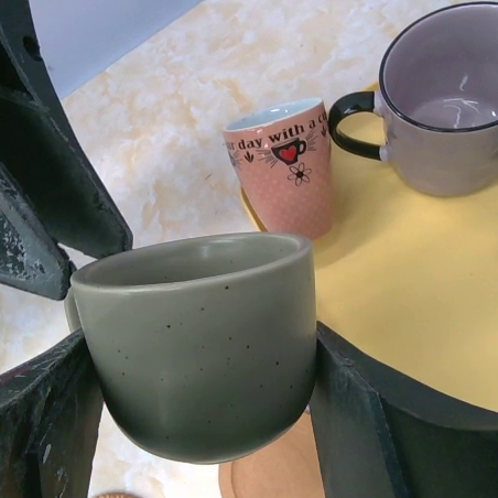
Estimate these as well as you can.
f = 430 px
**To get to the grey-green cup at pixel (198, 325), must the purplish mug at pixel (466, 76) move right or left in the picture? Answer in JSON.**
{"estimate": "left"}

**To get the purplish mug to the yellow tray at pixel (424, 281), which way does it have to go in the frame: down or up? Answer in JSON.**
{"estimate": "down"}

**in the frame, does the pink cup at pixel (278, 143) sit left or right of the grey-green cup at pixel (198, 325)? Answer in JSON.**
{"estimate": "right"}

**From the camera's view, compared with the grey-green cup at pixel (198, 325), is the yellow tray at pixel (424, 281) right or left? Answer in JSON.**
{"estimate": "right"}

